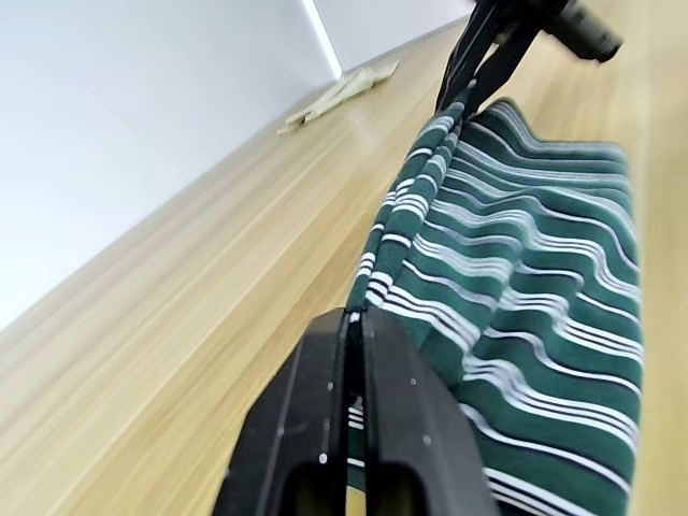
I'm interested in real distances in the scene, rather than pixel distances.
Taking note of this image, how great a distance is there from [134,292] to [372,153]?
1.172 feet

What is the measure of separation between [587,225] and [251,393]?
21.9 centimetres

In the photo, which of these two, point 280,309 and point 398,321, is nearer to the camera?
point 398,321

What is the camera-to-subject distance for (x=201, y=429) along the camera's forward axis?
20.9 centimetres

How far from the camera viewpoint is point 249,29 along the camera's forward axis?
801 millimetres

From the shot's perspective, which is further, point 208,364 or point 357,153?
point 357,153

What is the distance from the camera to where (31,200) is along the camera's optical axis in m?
0.552

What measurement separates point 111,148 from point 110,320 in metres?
0.418

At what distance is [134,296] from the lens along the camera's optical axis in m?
0.415

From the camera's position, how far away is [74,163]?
0.591 meters

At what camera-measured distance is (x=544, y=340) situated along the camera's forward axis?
13.2 cm

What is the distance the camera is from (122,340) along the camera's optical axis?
1.137 feet

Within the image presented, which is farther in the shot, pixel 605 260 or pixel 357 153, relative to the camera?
pixel 357 153

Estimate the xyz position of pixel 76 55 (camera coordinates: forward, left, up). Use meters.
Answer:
(0.568, 0.483, 0.396)

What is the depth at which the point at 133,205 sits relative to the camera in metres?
0.671

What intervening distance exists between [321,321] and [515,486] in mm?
81

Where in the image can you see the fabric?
(506, 280)

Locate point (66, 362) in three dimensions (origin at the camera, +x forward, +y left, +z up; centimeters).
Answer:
(36.6, 31.9, -9.6)
